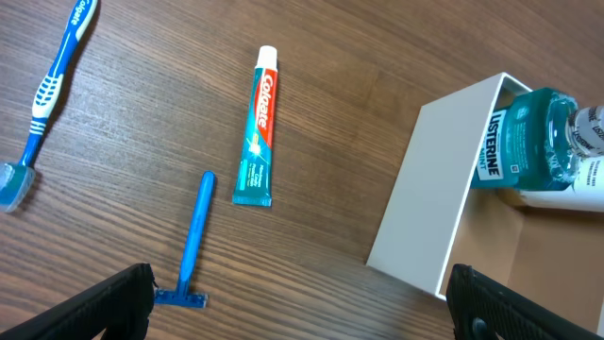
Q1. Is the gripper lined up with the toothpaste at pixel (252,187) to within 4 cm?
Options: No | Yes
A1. No

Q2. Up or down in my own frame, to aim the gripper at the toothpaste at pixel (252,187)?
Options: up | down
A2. down

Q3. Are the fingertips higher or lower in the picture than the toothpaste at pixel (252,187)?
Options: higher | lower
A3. lower

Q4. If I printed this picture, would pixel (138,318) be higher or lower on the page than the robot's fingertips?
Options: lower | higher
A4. lower

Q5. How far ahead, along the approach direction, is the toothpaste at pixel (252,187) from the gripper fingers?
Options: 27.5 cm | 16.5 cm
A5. 16.5 cm

